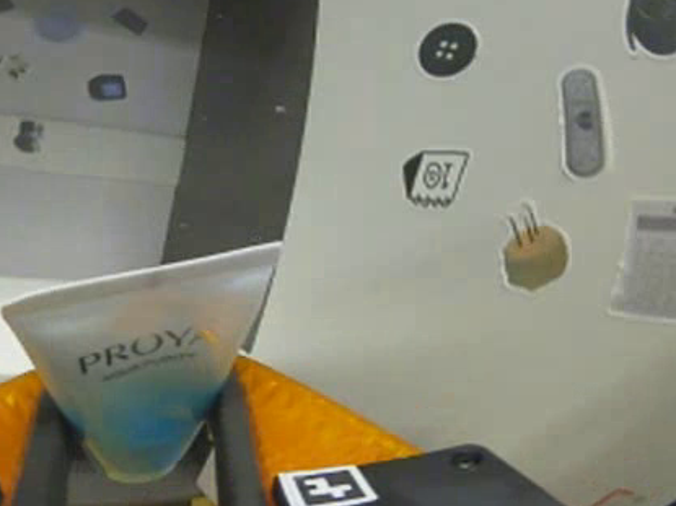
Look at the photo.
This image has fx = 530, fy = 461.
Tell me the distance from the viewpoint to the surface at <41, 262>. About 61 centimetres
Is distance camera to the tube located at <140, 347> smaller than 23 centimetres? Yes
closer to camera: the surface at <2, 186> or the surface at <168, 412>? The surface at <168, 412>
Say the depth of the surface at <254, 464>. About 10 centimetres
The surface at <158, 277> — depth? About 9 centimetres
